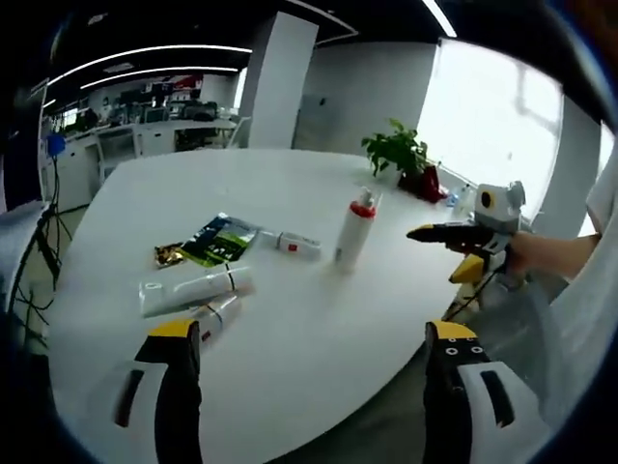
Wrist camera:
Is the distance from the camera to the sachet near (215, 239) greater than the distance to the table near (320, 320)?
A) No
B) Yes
B) Yes
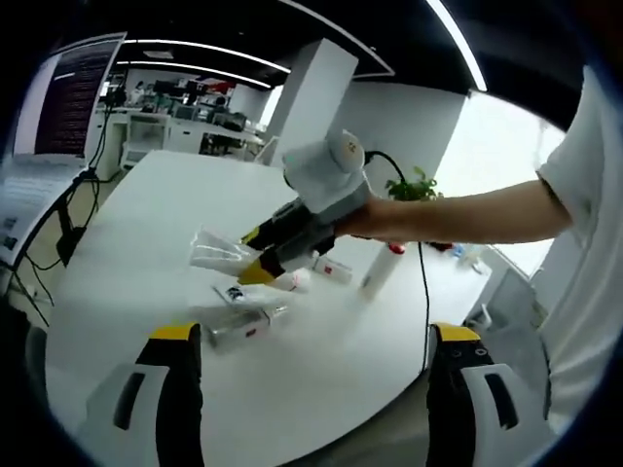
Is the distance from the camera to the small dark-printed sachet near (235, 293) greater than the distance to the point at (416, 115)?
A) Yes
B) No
B) No
